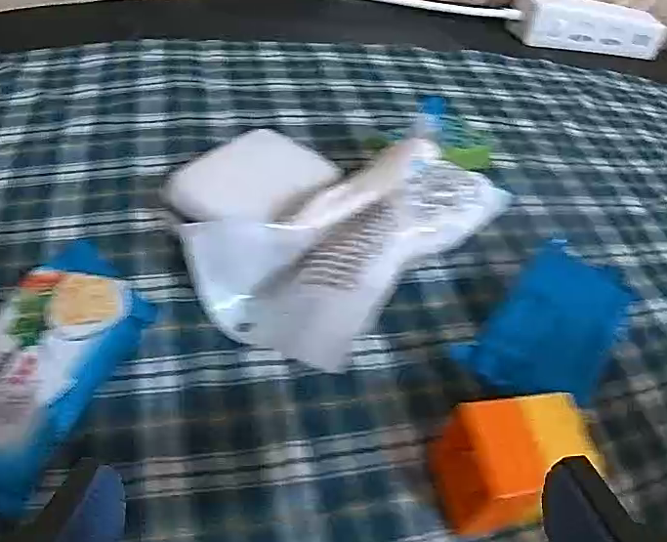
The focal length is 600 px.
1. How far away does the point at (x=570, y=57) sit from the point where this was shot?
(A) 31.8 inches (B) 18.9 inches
(B) 18.9 inches
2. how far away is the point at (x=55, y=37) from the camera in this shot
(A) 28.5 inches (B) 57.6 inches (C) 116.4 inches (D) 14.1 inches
(D) 14.1 inches
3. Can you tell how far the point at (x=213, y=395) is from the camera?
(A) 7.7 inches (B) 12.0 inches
(A) 7.7 inches
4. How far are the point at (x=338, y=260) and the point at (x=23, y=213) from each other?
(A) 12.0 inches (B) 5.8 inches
(B) 5.8 inches
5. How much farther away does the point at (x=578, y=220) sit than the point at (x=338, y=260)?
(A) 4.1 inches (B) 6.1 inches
(A) 4.1 inches
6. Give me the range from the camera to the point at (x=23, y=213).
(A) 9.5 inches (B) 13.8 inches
(A) 9.5 inches
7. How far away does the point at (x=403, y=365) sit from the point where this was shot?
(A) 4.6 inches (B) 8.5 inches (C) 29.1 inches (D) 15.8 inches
(B) 8.5 inches
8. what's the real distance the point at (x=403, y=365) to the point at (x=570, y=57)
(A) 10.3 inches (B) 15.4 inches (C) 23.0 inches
(B) 15.4 inches
